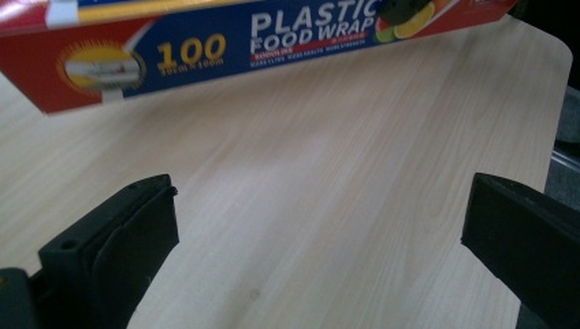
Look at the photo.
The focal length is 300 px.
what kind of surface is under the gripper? a light wood-look tabletop
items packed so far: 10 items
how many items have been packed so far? 10 items have been packed so far.
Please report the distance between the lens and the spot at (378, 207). 21.2cm
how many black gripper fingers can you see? two
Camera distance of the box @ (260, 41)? 18.3cm
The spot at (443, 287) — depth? 19.4cm
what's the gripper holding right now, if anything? nothing, it's empty
